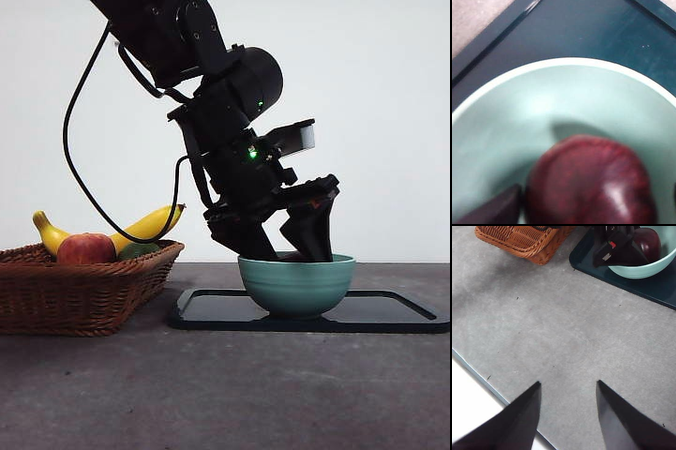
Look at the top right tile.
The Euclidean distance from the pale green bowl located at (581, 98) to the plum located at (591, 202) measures 6.0cm.
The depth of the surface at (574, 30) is 19.2cm.
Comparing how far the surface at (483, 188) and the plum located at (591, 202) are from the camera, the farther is the surface at (483, 188).
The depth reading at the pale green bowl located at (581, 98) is 14.4cm.
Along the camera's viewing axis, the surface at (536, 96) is 14.1cm out.
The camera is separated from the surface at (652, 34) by 19.1cm.
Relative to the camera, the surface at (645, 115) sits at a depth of 13.2cm.
